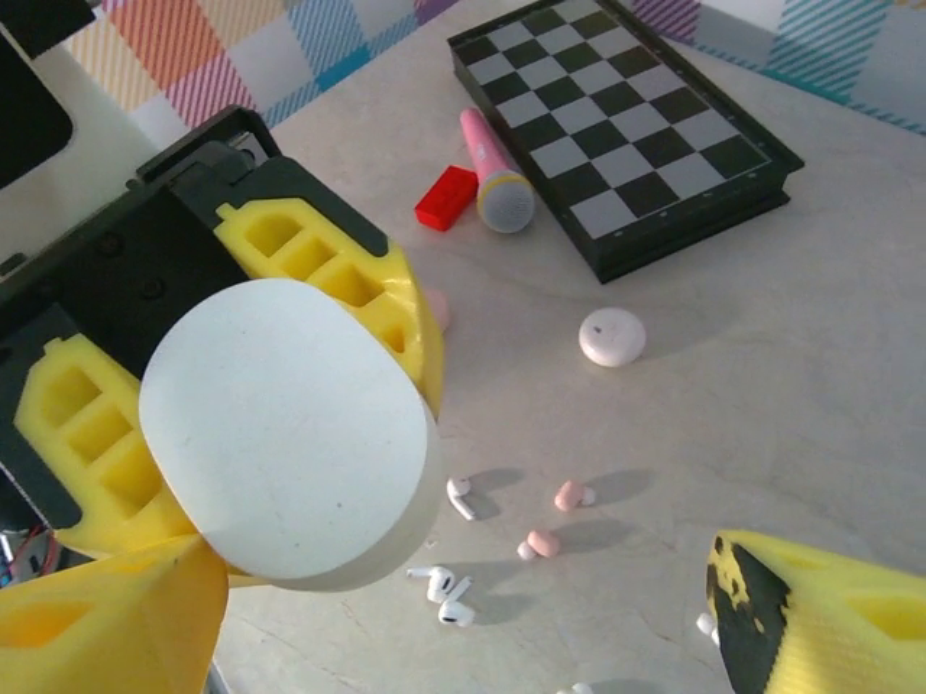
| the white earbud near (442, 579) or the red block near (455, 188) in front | white earbud |
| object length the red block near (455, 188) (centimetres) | 6.8 |
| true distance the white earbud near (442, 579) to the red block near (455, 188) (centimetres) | 34.6 |
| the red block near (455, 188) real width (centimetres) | 3.7 |
